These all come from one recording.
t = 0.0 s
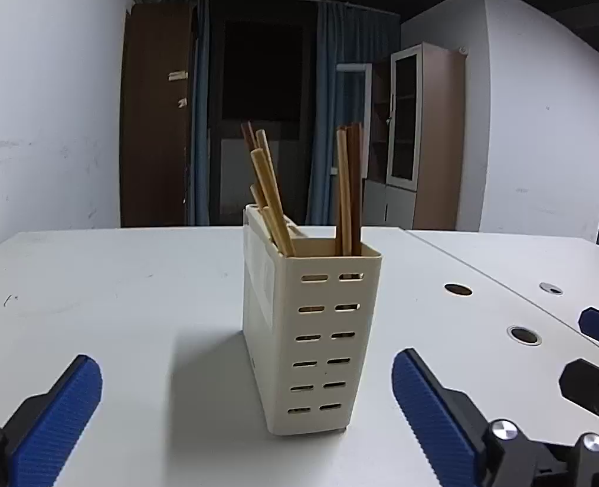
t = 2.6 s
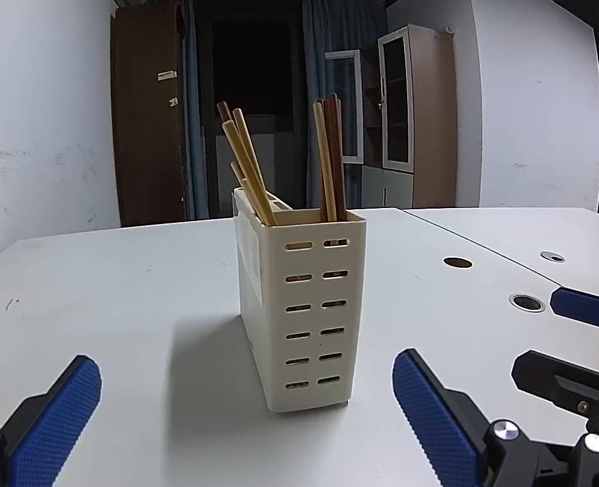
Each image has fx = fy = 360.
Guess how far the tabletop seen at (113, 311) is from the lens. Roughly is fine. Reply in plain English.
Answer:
It's roughly 19 inches from the lens.
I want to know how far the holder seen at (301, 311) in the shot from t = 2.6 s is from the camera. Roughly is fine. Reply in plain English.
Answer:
It's 11 inches away.
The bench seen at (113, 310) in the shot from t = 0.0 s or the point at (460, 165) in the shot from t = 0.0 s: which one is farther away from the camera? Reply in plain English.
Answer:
Looks like the point at (460, 165) in the shot from t = 0.0 s.
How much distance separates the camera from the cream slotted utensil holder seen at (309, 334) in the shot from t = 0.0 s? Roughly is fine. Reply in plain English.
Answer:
Maybe 11 inches.
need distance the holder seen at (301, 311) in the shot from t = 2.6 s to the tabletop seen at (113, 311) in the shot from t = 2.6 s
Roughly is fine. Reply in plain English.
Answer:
Straight line: 14 inches.
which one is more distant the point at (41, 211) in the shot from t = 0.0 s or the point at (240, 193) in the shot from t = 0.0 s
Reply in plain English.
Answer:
The point at (240, 193) in the shot from t = 0.0 s is more distant.
